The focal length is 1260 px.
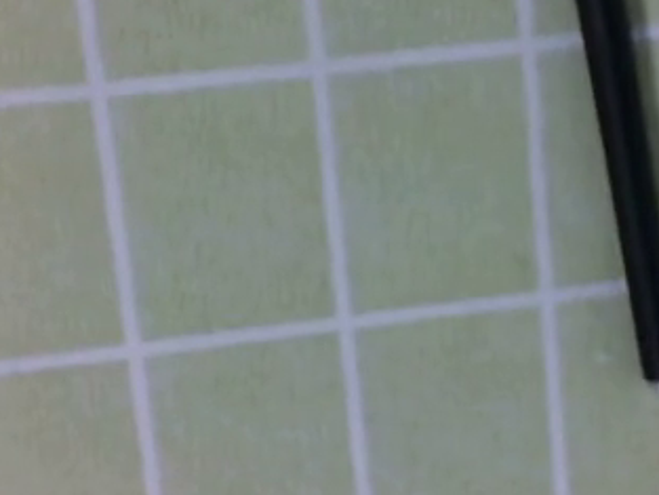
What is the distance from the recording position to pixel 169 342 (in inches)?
9.27

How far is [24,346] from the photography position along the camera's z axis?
23.2 centimetres

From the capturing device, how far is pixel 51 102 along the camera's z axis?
22.3cm

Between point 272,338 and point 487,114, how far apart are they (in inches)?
2.28

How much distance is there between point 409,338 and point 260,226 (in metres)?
0.036

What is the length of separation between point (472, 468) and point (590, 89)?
77 mm

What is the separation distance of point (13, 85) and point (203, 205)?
0.039 m

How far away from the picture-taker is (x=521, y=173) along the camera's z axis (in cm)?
23.7

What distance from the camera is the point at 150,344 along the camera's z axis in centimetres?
23.5

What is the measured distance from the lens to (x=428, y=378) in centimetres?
24.2

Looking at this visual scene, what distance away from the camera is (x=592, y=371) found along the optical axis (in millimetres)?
246

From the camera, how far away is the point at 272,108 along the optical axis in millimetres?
228

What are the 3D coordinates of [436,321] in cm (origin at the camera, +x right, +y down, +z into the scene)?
(2.0, 1.4, 24.0)

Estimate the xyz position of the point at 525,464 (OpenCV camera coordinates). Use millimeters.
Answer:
(38, 43, 248)

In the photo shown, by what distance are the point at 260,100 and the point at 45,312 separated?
2.15 inches

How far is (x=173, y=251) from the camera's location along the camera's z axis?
23.2 cm

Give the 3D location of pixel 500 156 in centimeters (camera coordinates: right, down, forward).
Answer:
(3.2, -1.7, 23.5)

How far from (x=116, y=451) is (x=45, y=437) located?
1.3 cm
